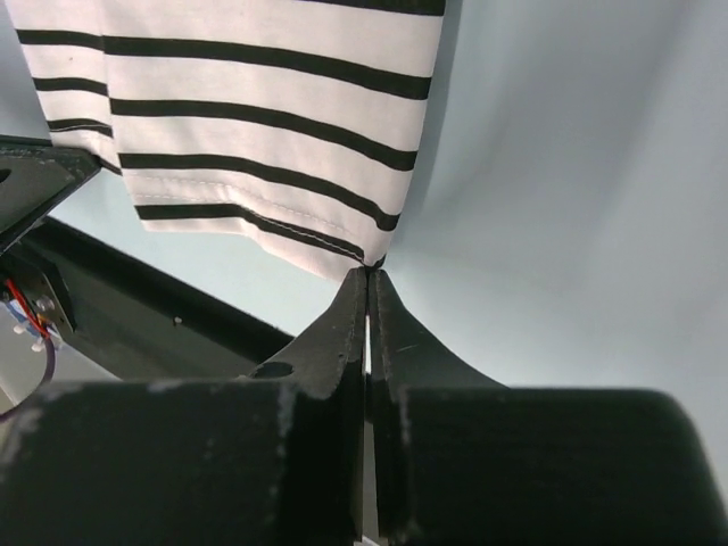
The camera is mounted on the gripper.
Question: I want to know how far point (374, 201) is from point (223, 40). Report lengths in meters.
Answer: About 0.085 meters

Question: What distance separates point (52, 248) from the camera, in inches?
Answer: About 12.4 inches

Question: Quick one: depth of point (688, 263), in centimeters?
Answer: About 12.1 centimeters

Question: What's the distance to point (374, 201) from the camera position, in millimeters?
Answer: About 163 millimeters

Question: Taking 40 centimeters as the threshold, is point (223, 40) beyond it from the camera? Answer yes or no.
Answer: No

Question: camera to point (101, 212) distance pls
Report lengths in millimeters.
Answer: About 287 millimeters

